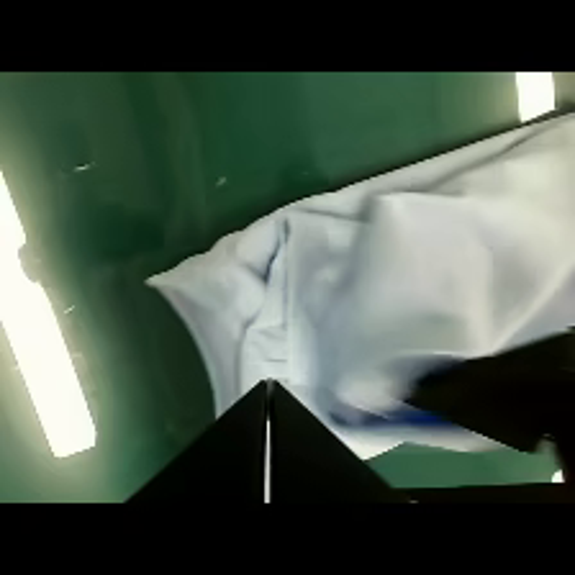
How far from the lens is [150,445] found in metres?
0.399

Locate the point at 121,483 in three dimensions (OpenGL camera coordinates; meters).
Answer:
(-0.095, -0.121, -0.399)

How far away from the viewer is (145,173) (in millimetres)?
361

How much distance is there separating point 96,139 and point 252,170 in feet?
0.307

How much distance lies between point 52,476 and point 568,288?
35.5cm

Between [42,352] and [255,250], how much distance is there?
0.463ft

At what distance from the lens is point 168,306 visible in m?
0.383

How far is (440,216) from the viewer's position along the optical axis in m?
0.380

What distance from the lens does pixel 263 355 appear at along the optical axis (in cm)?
38.4

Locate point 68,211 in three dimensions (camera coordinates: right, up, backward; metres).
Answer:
(-0.115, 0.049, -0.354)

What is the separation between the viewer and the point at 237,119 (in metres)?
0.369

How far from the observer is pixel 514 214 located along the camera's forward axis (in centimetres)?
38.9

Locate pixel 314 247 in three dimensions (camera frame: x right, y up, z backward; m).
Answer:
(0.028, 0.031, -0.379)

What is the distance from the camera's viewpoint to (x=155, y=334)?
384mm

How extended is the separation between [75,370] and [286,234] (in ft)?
0.501

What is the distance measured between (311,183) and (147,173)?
10.3 centimetres

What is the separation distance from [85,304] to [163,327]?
0.159 feet

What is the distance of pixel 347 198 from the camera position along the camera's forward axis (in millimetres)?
383
